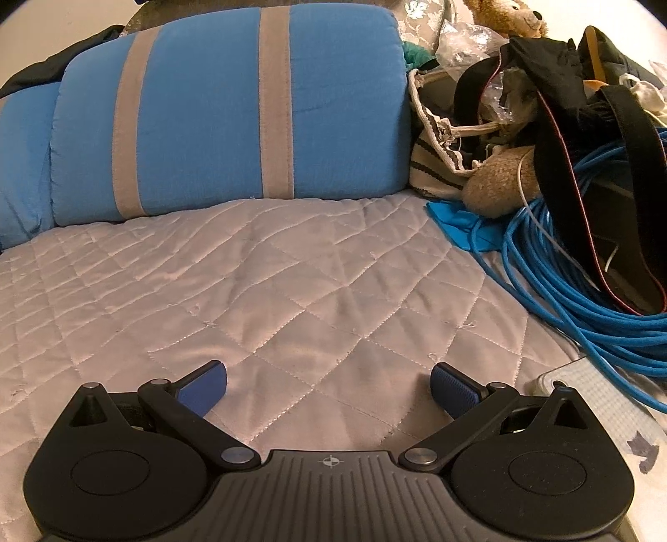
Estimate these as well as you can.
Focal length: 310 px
<question>Estimate the camera's range to the point at <229, 287>. Answer in centimetres. Number only.</question>
<answer>22.1</answer>
<question>Quick one: how much further out is the point at <93, 175> than the point at <500, 300> (centimetres)? Number only.</question>
<answer>12.1</answer>
<question>Report the depth value at the point at <327, 168>. Answer in centimetres. Number only.</question>
<answer>37.7</answer>
